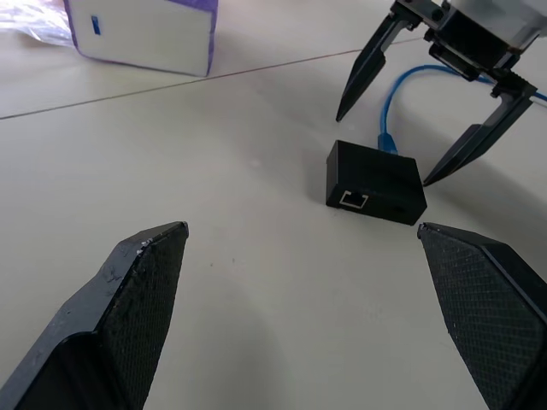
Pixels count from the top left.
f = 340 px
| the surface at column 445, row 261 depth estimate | 9 centimetres |
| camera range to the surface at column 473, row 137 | 21 centimetres |
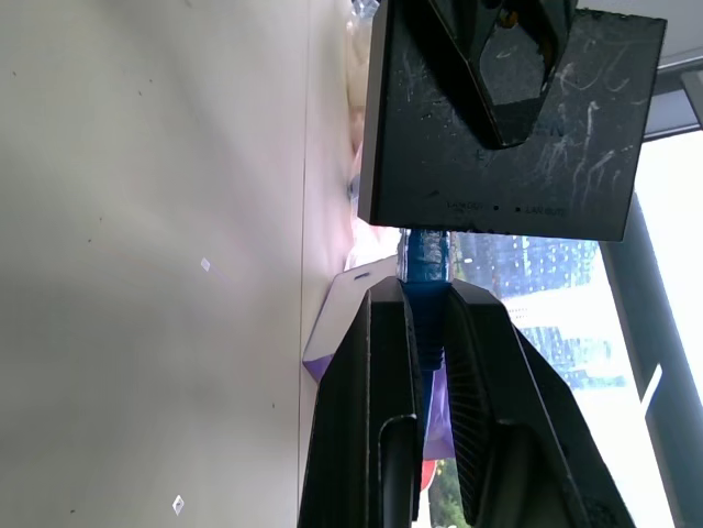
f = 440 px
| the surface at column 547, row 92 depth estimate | 8 centimetres |
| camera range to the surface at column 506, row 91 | 8 centimetres |
